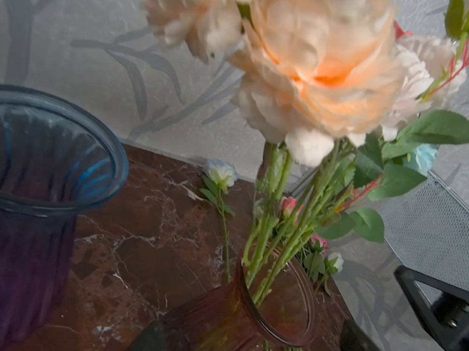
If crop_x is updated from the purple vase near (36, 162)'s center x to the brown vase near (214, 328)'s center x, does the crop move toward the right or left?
right
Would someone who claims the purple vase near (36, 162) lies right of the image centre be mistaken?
yes
